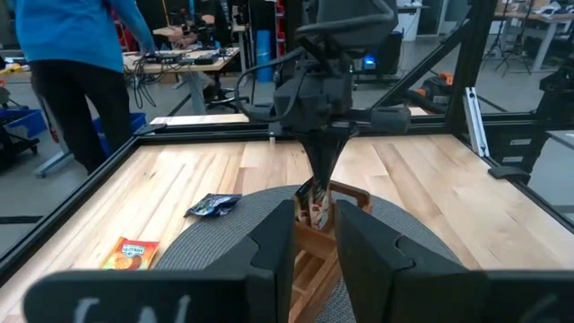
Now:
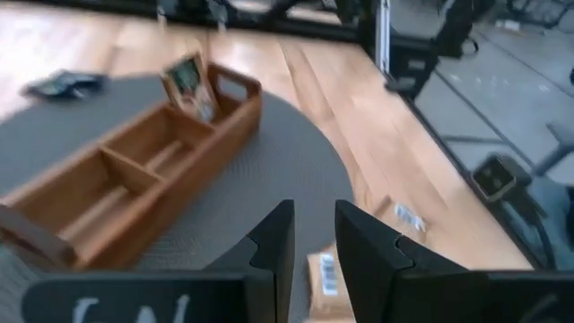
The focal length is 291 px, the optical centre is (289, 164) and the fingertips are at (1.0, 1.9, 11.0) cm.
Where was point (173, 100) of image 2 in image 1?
[298, 216]
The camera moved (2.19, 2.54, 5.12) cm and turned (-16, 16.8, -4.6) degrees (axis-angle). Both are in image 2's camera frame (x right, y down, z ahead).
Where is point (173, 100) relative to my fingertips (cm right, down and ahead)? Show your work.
Same point in image 1: (298, 216)
Lens distortion: small
With the camera's turn undone = (298, 216) rotated by (16, -16.8, 4.6) degrees = (210, 131)
Parallax in x = 210 − 173 = 37 px
Pixels from centre = 210 − 289 = -79 px
Depth = (focal length × move right − pixels from centre × move ahead) / parallax = (291 × 2.19 − (-79) × 5.12) / 37 = (637.29 − (-404.48)) / 37 = 1041.77 / 37 = 28.2 cm
Right of the camera = (x − centre x) × depth / focal length = (173 − 289) × 28.2 / 291 = -11.2 cm
Down from the camera = (y − centre y) × depth / focal length = (100 − 164) × 28.2 / 291 = -6.2 cm
From the fingertips = (right, down, depth) − fingertips = (-11.2, -6.2, 28.2) − (1.0, 1.9, 11.0) = (-12.2, -8.1, 17.2) cm
Would closing now pinch that exact spot? no
